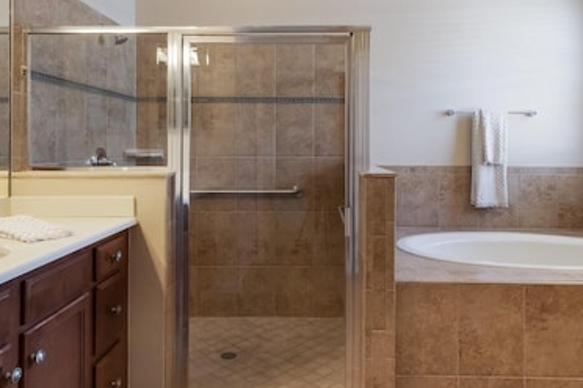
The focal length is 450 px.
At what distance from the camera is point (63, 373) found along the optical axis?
4.70 feet

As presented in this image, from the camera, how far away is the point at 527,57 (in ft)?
9.97

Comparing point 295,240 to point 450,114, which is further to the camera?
point 450,114

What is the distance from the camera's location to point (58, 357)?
55.1 inches

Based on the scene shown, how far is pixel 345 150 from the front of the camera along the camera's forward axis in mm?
2063

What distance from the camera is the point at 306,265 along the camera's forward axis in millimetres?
2531

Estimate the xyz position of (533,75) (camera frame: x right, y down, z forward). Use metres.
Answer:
(1.63, -0.81, 3.05)

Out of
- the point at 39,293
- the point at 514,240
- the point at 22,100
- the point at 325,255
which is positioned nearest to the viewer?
the point at 39,293

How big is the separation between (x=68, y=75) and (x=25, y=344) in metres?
1.30

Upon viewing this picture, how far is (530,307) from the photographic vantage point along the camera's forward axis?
2018 mm

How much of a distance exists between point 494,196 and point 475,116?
0.54 meters

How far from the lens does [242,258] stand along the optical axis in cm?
257

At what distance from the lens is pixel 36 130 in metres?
1.95

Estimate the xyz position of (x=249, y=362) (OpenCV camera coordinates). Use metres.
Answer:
(-0.22, 0.87, 2.44)

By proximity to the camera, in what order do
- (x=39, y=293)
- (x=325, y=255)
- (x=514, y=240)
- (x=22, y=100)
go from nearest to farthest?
(x=39, y=293), (x=22, y=100), (x=325, y=255), (x=514, y=240)

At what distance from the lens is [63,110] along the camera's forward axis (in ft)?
6.70

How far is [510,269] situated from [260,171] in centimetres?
133

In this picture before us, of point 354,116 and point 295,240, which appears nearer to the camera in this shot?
point 354,116

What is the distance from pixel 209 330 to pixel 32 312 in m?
1.35

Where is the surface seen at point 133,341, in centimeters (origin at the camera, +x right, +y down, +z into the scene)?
(-68, 63, 198)

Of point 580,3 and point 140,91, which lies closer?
point 140,91

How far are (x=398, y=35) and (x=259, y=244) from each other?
1.70 metres

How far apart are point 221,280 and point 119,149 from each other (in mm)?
921
